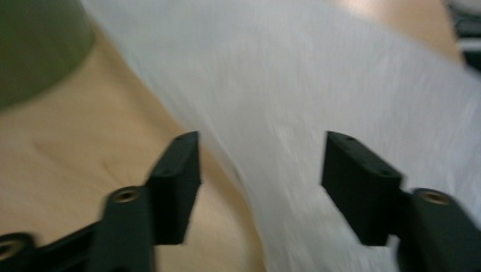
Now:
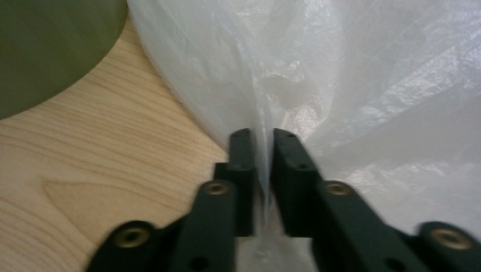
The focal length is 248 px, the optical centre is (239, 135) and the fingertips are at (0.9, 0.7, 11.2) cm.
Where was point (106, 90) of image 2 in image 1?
[81, 94]
